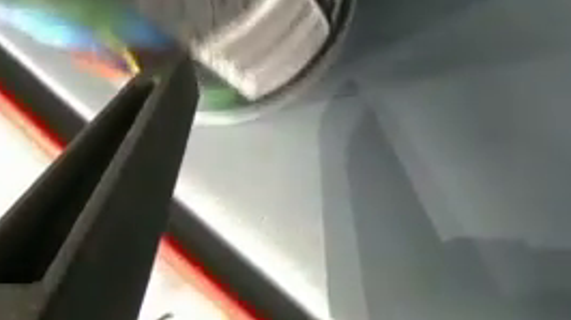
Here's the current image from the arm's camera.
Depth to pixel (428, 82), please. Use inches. 6in, roughly.
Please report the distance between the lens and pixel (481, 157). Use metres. About 0.16m.
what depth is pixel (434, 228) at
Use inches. The camera is 6in from pixel (434, 228).
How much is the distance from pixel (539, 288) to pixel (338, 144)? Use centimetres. I get 6cm.
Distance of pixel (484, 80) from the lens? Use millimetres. Maybe 160mm.
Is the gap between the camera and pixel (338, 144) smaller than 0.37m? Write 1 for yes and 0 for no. 1
